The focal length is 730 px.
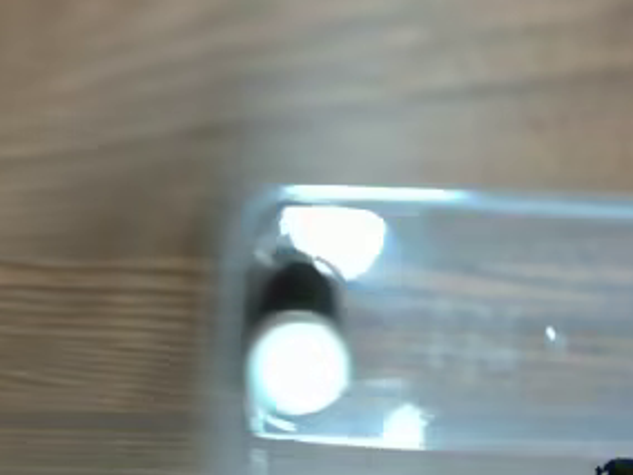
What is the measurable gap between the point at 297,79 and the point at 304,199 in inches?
2.17

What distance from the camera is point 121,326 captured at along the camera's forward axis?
32.9cm

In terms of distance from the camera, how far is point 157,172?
326 mm

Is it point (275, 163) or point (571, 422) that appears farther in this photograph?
point (571, 422)

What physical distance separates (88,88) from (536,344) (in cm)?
24.0

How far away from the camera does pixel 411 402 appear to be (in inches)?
13.68

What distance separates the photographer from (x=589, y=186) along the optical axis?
13.78 inches

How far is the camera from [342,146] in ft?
1.101

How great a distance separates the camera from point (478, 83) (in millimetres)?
341

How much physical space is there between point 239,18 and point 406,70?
0.080m

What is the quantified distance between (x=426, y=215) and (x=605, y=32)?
0.118 metres

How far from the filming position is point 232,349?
0.336 metres

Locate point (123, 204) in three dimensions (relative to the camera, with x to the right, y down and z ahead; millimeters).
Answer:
(-89, -15, 326)

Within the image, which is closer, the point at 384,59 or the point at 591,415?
the point at 384,59

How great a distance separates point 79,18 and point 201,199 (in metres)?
0.099

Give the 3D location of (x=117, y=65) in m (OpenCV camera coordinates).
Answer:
(-0.091, -0.078, 0.321)

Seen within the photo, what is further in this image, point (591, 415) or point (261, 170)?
point (591, 415)

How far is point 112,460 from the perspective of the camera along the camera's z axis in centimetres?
33.3

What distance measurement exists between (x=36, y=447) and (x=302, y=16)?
0.769 ft

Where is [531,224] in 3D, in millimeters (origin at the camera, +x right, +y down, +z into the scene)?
(99, -6, 348)

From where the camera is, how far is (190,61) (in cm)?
32.5
